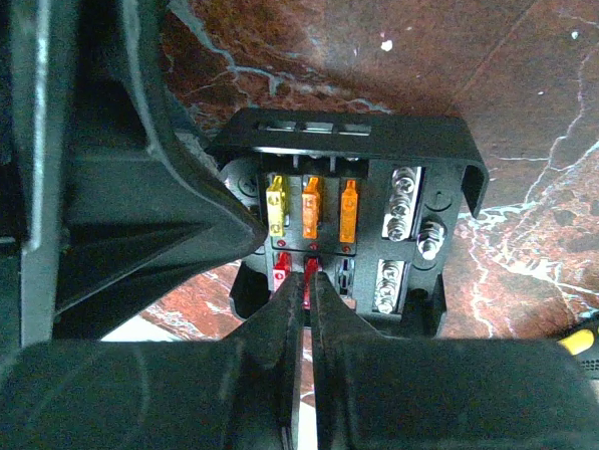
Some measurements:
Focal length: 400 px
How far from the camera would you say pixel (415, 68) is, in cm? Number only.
12.8
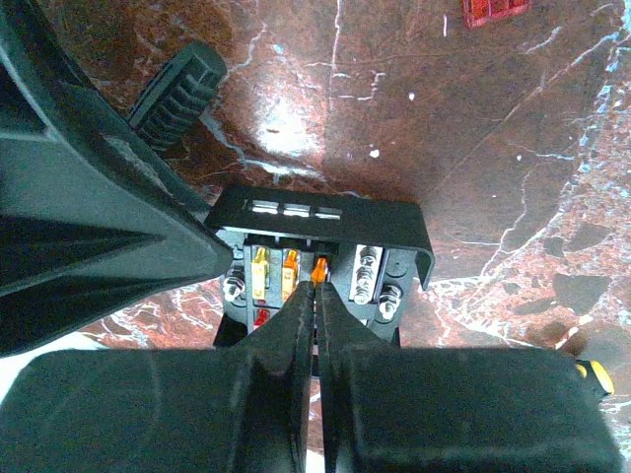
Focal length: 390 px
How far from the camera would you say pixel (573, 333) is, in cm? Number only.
19.8
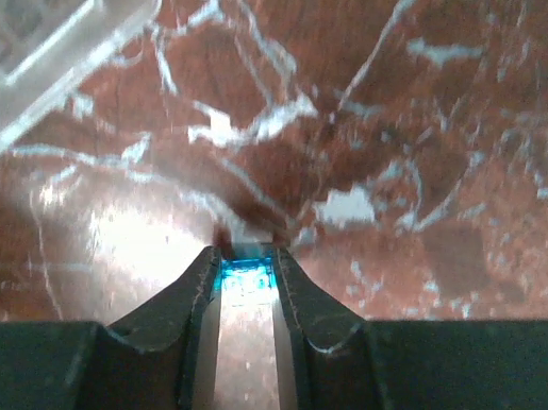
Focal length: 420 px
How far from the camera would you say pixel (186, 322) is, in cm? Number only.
8.0
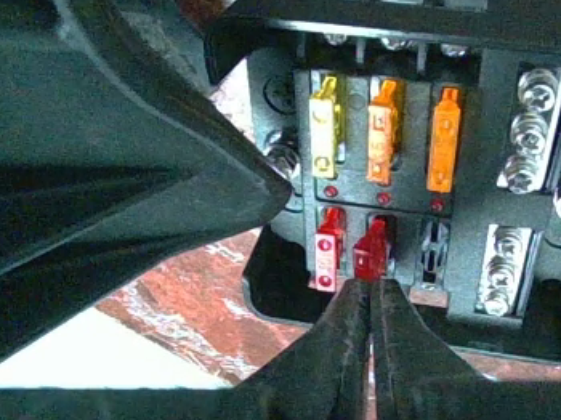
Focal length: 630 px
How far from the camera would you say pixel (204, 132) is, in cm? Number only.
10.4
